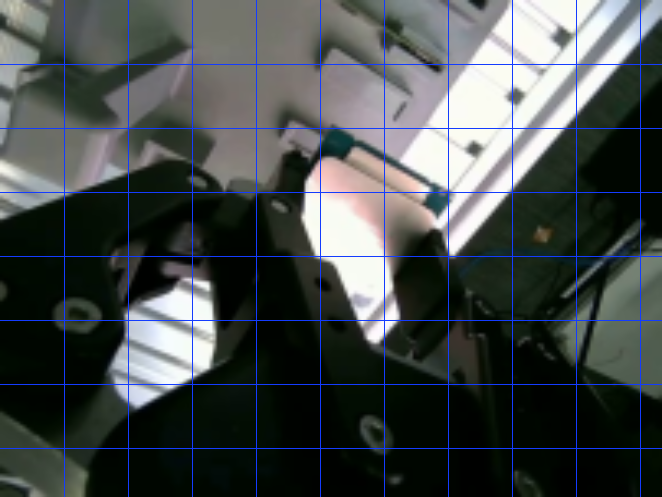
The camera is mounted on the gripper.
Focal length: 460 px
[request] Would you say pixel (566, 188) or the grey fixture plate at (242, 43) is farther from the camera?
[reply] Pixel (566, 188) sits farther back.
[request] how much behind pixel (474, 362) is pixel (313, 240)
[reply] 1.8 in farther.
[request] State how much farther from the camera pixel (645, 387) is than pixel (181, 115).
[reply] Looks like 45.3 in.
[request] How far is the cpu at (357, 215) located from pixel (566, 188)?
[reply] I'd say 48.8 in.
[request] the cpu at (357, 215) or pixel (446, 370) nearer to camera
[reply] Pixel (446, 370) sits closer.
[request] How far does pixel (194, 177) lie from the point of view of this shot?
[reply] Somewhere near 4.4 in.
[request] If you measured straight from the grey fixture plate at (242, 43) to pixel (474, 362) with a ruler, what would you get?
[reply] It's about 8.9 in.
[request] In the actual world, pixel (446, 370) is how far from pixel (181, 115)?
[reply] Looks like 9.1 in.
